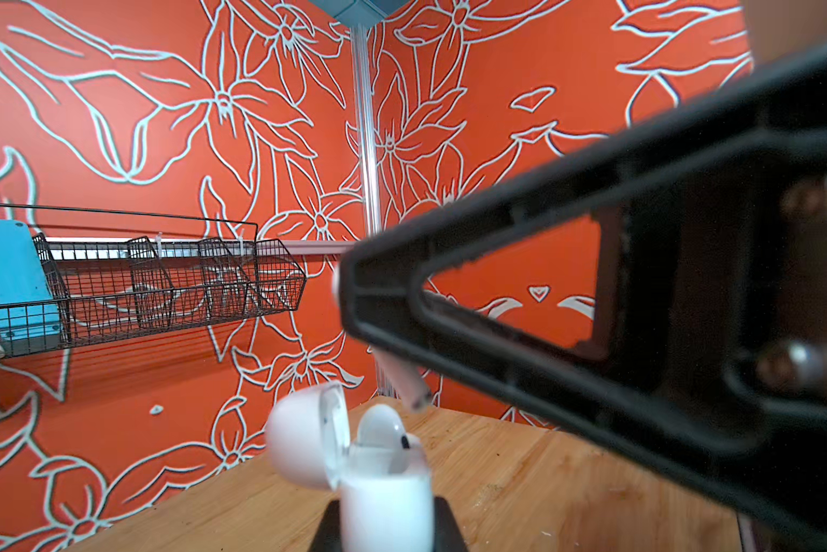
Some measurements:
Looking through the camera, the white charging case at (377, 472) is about 8 centimetres away.
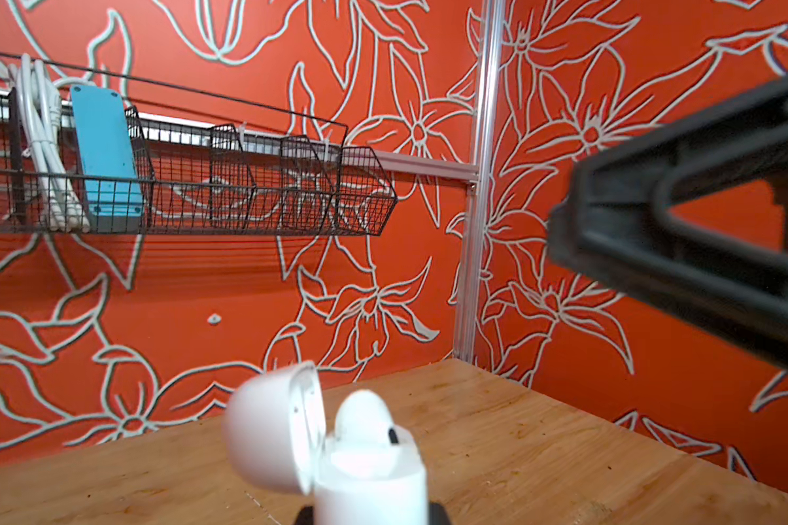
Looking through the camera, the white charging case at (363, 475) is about 8 centimetres away.
